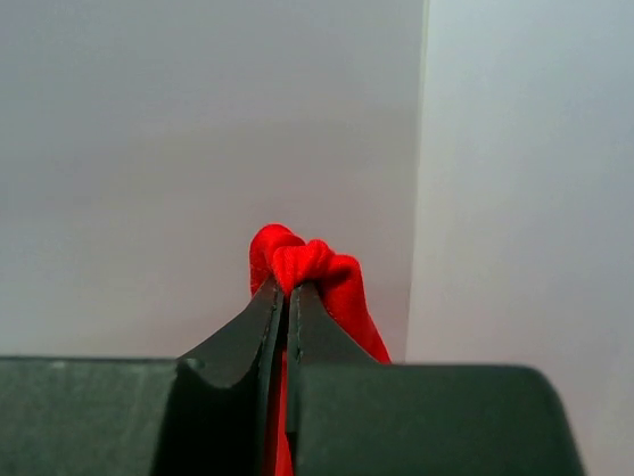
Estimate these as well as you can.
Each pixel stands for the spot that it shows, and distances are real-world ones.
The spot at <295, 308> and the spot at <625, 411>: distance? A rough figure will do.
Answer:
9 inches
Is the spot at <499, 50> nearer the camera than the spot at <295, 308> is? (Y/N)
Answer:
N
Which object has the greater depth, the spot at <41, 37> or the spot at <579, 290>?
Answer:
My answer is the spot at <41, 37>.
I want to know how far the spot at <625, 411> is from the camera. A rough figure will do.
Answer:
It's 10 inches away.
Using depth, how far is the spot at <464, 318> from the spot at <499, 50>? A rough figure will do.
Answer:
Just about 9 inches.
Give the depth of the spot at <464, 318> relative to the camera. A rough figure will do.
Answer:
It's 16 inches away.
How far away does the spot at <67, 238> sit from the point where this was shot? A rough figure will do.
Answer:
15 inches or so.
